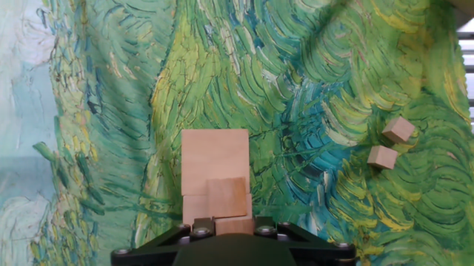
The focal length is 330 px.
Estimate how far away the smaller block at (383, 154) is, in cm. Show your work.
True span ≈ 2.2 cm
Opposite edges: (379, 167), (386, 147)
Span in the image = sqrt((386 - 379)^2 + (167 - 147)^2) = 21 px
Distance = focal length * true span / span in the image = 330 * 2.2 / 21 = 34.6 cm
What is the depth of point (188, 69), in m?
0.366
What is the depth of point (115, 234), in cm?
34.0
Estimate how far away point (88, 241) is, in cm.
33.8
